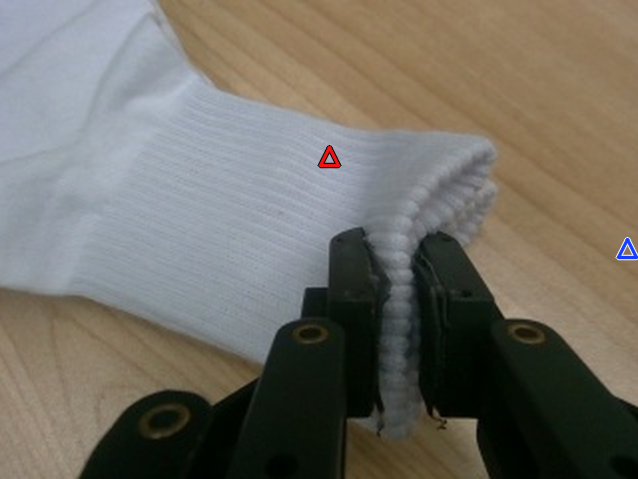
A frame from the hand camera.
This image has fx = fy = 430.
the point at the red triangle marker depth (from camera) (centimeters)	11.7
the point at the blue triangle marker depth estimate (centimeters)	11.5
